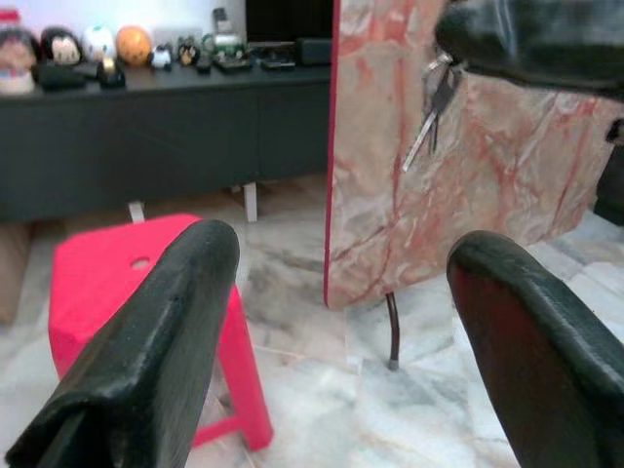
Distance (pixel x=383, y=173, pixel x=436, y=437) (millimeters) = 591
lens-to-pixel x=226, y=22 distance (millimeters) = 1390
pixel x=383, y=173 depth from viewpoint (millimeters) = 738
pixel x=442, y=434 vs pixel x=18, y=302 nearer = pixel x=442, y=434
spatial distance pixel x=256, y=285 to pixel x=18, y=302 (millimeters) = 688
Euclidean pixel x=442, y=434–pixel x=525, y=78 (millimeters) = 907
